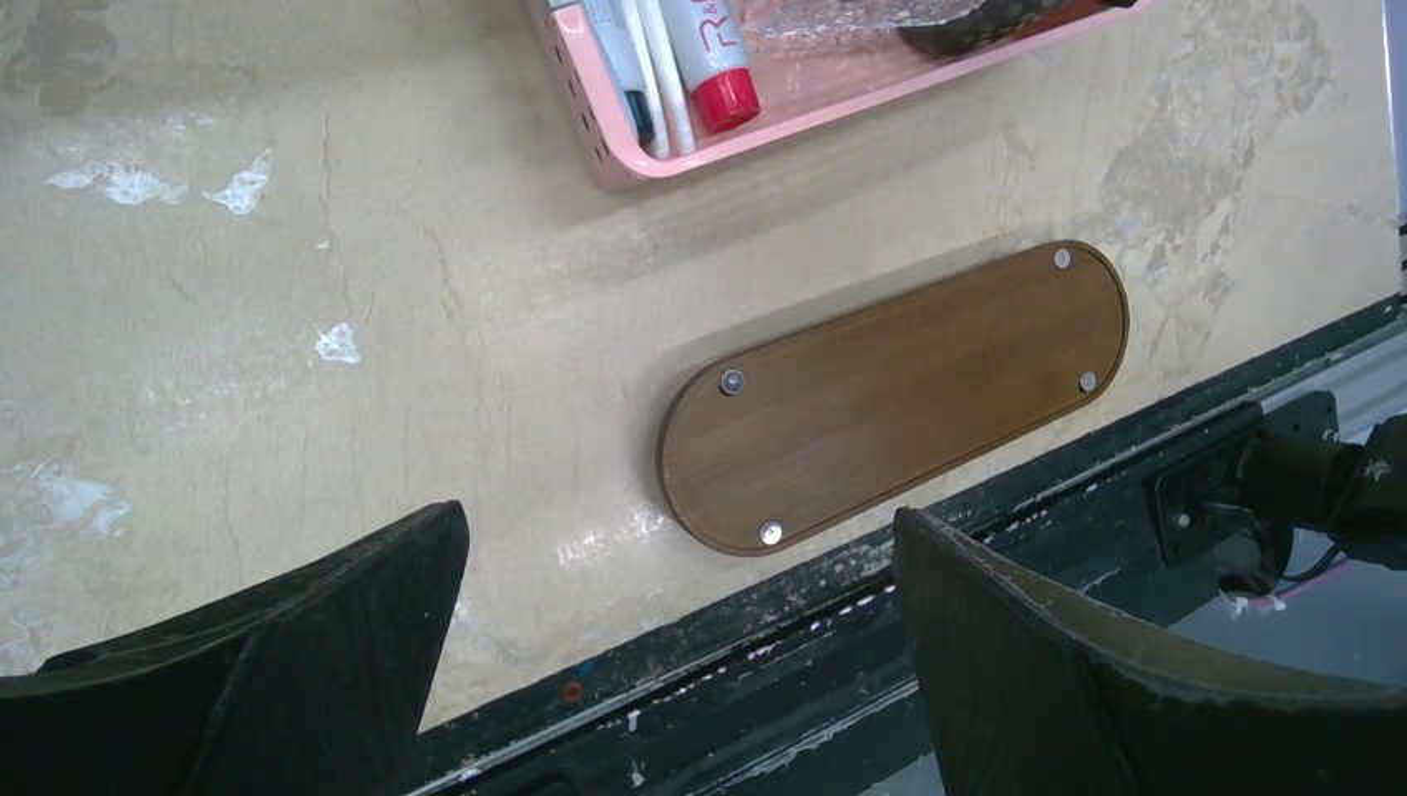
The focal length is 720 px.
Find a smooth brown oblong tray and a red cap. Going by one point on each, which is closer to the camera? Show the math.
Smooth brown oblong tray: pixel (891, 390), depth ≈ 37.8 cm
Red cap: pixel (725, 95), depth ≈ 32.2 cm
Compare the depths: 32.2 < 37.8
Closer to the camera: red cap
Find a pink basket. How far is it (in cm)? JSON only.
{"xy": [842, 75], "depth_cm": 38.0}
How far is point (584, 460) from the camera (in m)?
0.348
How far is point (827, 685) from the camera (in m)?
0.405
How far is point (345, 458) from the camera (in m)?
0.309
